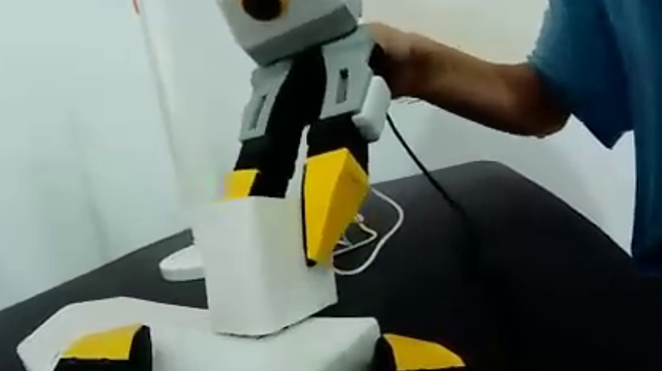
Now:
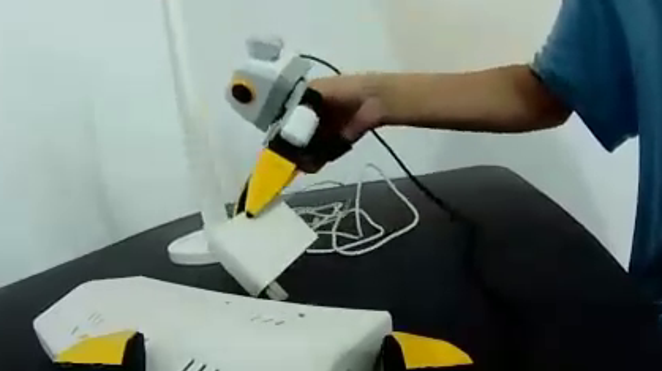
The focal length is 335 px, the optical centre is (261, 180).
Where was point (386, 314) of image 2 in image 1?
[373, 321]
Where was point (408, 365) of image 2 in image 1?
[399, 367]
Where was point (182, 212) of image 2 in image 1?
[172, 230]
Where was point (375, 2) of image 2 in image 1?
hidden
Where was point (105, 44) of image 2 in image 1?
[87, 65]
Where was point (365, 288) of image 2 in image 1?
[360, 294]
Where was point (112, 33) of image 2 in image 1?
[95, 54]
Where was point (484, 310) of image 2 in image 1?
[484, 307]
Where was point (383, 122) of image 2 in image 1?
moved
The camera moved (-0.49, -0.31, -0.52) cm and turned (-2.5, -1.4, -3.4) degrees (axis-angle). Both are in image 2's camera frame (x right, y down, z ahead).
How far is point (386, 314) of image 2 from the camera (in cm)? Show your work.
Same point in image 1: (373, 321)
Lens distortion: too large to triangulate
Estimated depth ~ 11.2 cm
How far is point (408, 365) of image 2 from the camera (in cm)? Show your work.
Same point in image 1: (399, 367)
Lens distortion: too large to triangulate
Estimated depth ~ 7.9 cm
